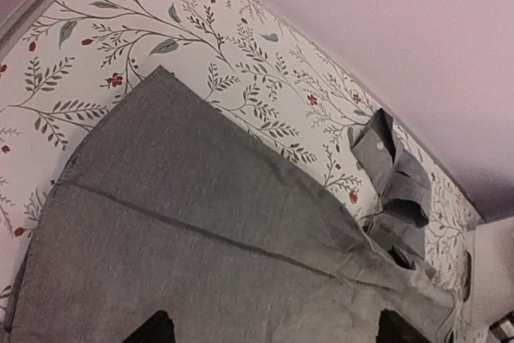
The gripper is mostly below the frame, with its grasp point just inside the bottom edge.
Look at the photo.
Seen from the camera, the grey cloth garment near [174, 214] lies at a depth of 225 millimetres.
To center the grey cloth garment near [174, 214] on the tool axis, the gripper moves 80 millimetres to the left and 35 millimetres down.
